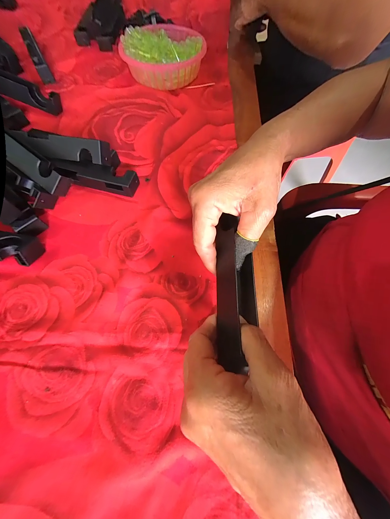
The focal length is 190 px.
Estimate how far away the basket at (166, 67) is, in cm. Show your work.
Edges: (118, 51), (206, 51)
Real size ≈ 18.2 cm
Size in the image = 206 - 118 = 88 px
Depth = focal length * real size / size in the image = 190 * 18.2 / 88 = 39.3 cm
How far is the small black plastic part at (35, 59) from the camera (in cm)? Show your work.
Edges: (21, 27), (50, 84)
Real size ≈ 13.8 cm
Size in the image = sqrt((50 - 21)^2 + (84 - 27)^2) = 64 px
Depth = focal length * real size / size in the image = 190 * 13.8 / 64 = 41.0 cm
